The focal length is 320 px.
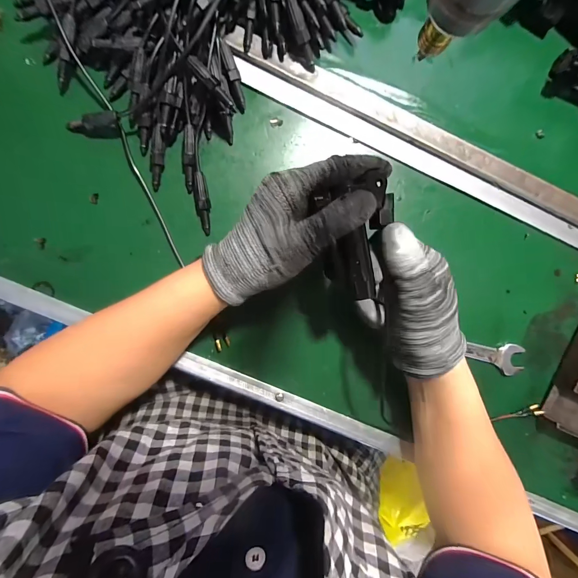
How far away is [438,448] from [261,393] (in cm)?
15.8

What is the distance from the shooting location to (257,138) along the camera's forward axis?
30.0cm

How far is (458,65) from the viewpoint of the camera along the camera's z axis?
30.4cm

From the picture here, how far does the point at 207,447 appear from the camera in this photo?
0.220 meters

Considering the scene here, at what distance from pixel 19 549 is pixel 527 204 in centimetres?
42.9

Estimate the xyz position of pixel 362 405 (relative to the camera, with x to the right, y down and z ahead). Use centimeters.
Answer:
(7.3, 11.5, 31.5)

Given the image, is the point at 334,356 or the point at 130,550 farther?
the point at 334,356

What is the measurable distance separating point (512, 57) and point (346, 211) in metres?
0.276

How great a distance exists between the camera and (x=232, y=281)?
0.220 m

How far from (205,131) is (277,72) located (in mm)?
83

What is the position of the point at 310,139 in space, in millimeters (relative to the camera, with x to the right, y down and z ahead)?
(20, -141, 302)

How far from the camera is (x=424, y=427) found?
0.275 m

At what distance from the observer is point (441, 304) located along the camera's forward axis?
0.218 metres

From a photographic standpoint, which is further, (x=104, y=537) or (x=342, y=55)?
(x=342, y=55)

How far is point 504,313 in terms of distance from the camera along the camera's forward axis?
1.073ft

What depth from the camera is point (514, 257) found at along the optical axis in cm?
32.1

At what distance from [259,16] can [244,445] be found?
0.349 meters

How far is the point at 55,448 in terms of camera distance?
0.212m

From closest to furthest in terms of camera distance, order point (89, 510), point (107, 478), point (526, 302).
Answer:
point (89, 510) < point (107, 478) < point (526, 302)

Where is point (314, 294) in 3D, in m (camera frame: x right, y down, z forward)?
(0.024, 0.005, 0.309)

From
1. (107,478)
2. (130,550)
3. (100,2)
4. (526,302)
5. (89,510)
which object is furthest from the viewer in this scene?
(526,302)

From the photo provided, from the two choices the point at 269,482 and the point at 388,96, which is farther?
the point at 388,96

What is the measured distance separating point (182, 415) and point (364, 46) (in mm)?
403
